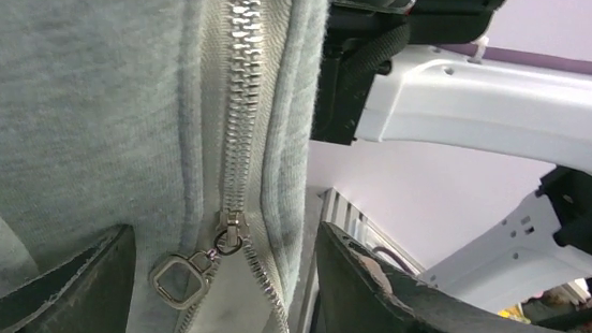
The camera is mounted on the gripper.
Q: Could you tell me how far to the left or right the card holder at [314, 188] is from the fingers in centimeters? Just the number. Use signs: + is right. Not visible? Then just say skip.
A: skip
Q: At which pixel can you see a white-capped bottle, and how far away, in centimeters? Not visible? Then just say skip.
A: skip
